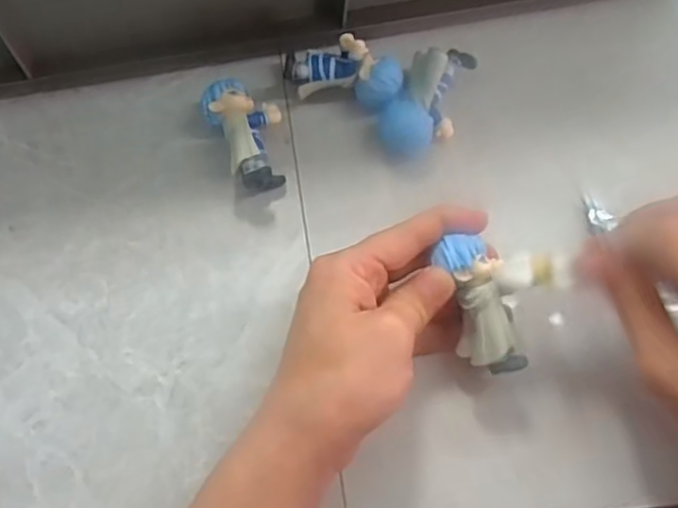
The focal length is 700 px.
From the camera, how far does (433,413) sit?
0.34 metres

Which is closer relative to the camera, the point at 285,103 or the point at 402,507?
the point at 402,507

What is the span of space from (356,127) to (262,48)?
0.242ft

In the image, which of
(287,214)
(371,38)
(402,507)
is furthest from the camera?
(371,38)

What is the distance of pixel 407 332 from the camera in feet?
0.94

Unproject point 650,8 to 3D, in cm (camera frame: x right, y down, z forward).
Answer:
(17.9, -14.4, 41.8)

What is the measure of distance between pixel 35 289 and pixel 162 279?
0.209ft

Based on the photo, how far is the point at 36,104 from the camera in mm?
374

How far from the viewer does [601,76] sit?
1.338ft

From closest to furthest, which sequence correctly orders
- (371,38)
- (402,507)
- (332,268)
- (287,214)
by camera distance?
1. (332,268)
2. (402,507)
3. (287,214)
4. (371,38)

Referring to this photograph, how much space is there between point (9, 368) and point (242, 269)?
0.398 ft

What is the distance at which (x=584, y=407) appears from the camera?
0.34 meters

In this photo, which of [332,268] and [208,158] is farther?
[208,158]

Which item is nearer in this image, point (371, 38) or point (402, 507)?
point (402, 507)

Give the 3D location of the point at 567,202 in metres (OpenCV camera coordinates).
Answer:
(0.116, -0.028, 0.376)

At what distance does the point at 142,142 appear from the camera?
37.1 centimetres

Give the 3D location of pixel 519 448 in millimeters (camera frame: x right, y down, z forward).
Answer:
(80, 86, 339)

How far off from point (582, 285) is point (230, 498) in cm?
16.4

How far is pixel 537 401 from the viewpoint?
0.34 meters

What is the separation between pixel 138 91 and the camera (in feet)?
1.25

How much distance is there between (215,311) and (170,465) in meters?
0.07

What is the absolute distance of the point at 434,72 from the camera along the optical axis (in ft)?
1.21

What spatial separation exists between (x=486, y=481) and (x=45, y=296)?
224 mm
